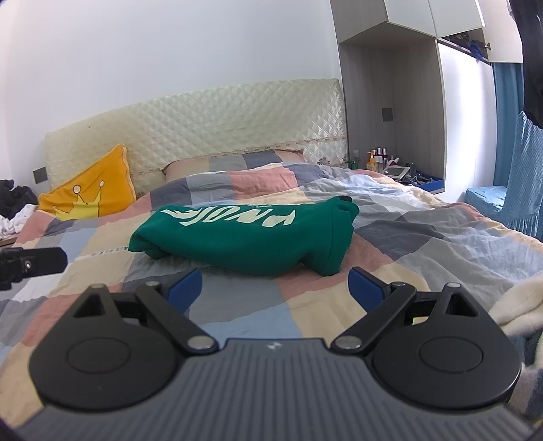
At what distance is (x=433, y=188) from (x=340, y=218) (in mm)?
1133

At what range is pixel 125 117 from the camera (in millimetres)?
1118

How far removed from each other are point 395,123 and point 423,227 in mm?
1267

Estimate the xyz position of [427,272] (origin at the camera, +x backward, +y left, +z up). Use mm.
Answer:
(-389, -282, -116)

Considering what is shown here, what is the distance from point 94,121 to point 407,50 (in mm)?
1903

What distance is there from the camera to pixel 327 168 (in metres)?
1.118

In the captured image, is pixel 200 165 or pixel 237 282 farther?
pixel 200 165

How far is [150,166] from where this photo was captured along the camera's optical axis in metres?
1.208

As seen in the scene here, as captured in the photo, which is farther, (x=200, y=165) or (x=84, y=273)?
(x=200, y=165)

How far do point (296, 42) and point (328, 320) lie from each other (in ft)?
4.935

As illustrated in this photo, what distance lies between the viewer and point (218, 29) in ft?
3.761

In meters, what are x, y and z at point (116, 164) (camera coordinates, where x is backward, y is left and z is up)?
(-1.064, 0.794, 0.230)

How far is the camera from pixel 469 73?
3.394ft

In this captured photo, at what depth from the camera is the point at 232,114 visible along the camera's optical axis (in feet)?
4.132

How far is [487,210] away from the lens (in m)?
1.120

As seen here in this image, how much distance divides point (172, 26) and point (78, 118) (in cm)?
77.9

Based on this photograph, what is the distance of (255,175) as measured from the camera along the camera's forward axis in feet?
3.294

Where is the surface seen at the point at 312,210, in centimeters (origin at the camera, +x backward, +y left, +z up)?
(-44.8, -6.9, -0.1)

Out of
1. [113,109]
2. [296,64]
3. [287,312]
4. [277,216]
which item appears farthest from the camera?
[296,64]

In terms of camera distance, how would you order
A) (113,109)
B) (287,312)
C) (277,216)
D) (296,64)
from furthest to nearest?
(296,64) → (113,109) → (277,216) → (287,312)

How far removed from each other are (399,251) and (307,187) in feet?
1.751

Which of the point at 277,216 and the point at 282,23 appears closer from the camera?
the point at 277,216

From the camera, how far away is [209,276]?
1.614 feet
